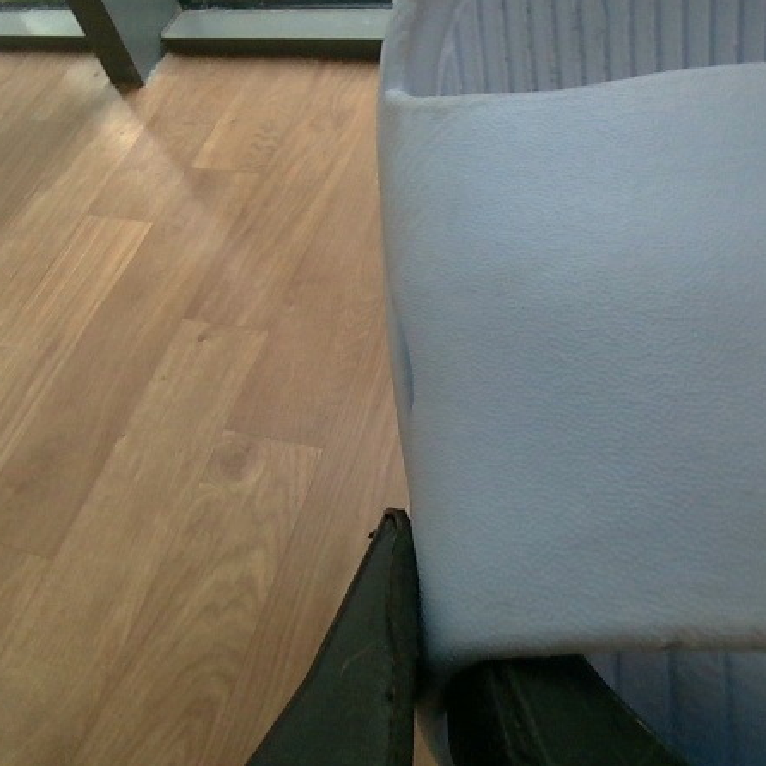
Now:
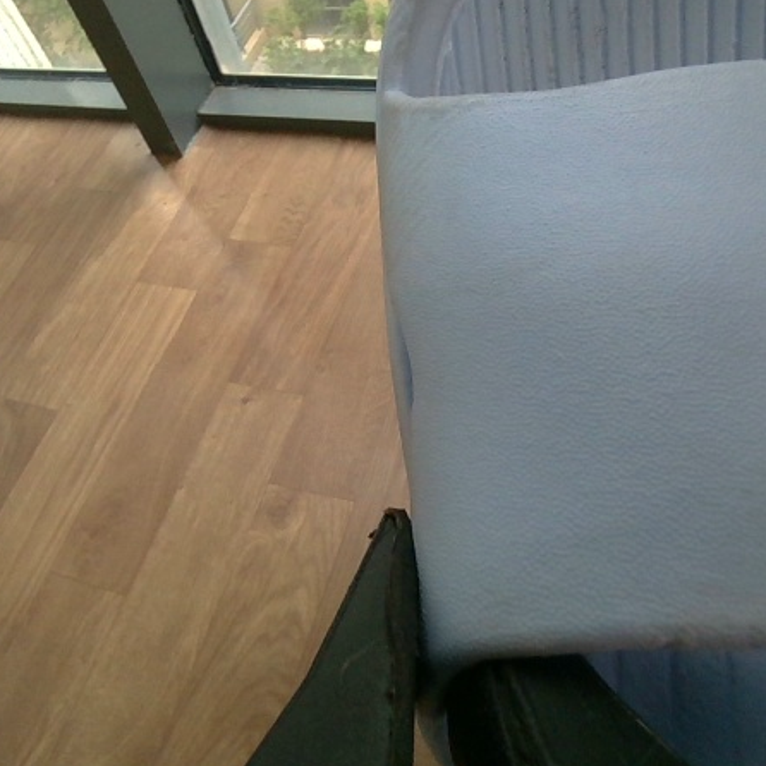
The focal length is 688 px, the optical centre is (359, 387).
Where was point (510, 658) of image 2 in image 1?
on the gripper
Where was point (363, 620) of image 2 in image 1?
on the gripper
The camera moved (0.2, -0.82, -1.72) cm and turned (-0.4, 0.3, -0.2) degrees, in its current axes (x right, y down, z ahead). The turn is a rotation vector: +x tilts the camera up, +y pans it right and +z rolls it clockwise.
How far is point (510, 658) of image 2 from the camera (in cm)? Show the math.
Same point in image 1: it moves with the camera, so can't triangulate
Depth ≈ 6.5 cm
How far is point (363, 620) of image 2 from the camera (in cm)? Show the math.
Same point in image 1: it moves with the camera, so can't triangulate
Depth ≈ 7.0 cm
